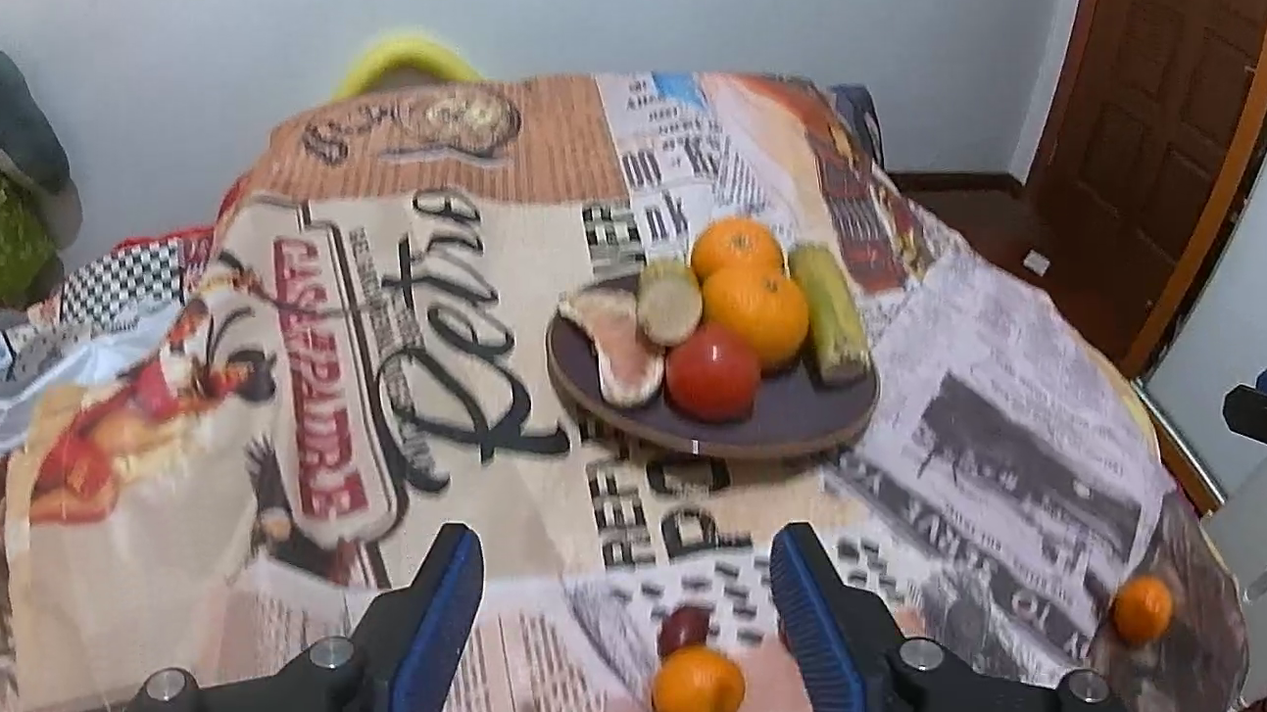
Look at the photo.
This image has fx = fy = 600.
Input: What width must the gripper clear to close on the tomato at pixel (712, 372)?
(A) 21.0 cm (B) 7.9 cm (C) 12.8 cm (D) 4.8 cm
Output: (D) 4.8 cm
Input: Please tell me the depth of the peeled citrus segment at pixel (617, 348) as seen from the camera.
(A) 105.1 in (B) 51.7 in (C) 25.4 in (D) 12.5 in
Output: (D) 12.5 in
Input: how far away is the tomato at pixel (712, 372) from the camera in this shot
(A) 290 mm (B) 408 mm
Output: (A) 290 mm
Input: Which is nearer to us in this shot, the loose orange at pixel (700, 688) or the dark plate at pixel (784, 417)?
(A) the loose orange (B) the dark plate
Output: (A) the loose orange
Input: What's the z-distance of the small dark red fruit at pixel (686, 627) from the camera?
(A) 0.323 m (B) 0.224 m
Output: (B) 0.224 m
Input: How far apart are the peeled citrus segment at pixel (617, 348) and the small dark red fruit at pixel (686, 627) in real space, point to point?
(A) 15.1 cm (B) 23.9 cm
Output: (A) 15.1 cm
